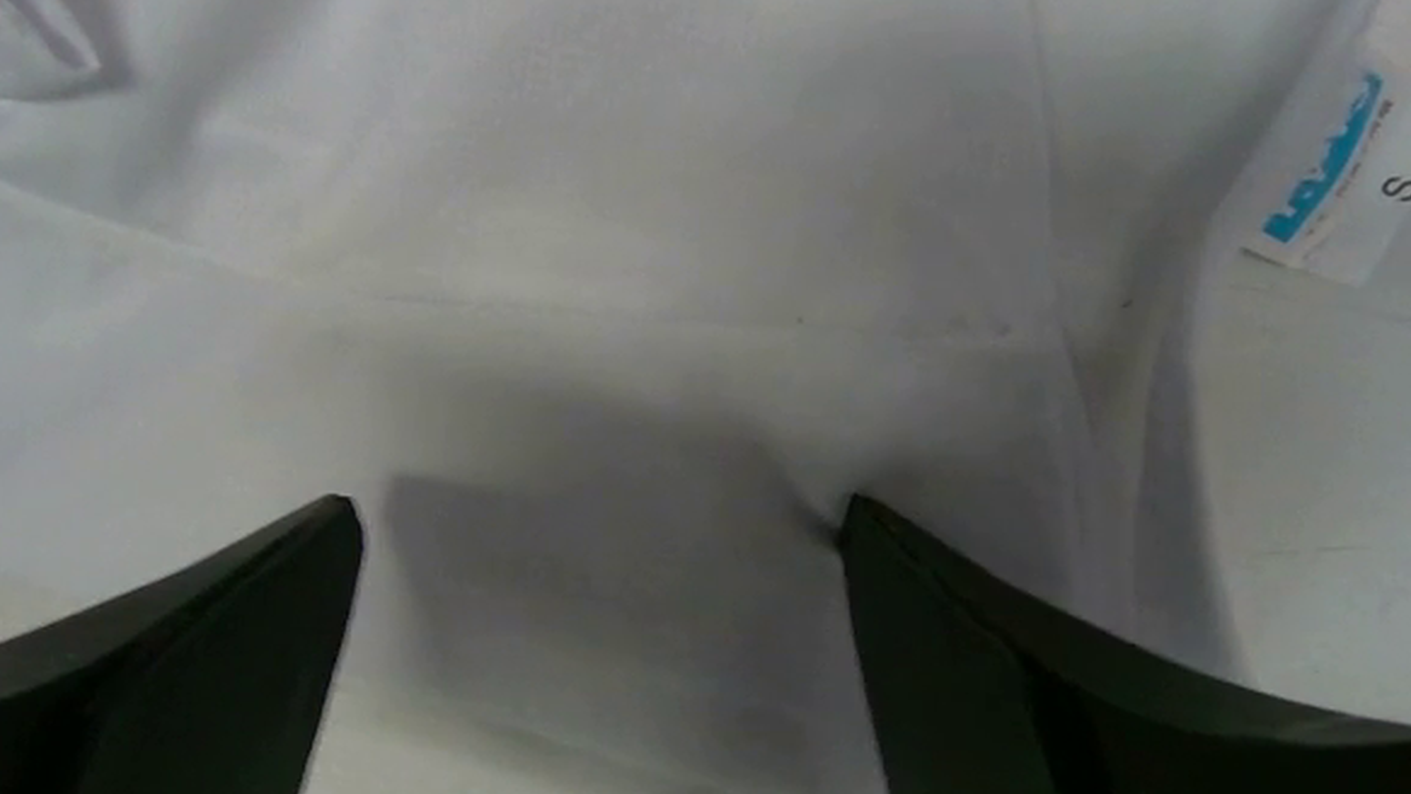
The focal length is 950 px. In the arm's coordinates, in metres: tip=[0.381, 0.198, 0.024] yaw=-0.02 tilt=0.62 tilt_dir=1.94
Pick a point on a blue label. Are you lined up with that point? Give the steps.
Blue label: at (1315, 185)
Spot straight below the gripper: (623, 492)
Gap right in the picture ≈ 0.092 m
Gap up in the picture ≈ 0.054 m
Picture right, in the arm's axes = (cos(yaw), sin(yaw)) = (cos(-0.02), sin(-0.02)) = (1.000, -0.020)
Picture up, in the arm's axes = (-sin(yaw), cos(yaw)) = (0.020, 1.000)
Move = gap right × picture right + gap up × picture up = 0.092 × (1.000, -0.020) + 0.054 × (0.020, 1.000) = (0.093, 0.052) m
Target = tip + move = (0.381, 0.198) + (0.093, 0.052) = (0.474, 0.250) m
Distance to move = √(0.093² + 0.052²) = 0.107 m
Lined up (within 0.02 m)? 0.107 ≥ 0.02, so no
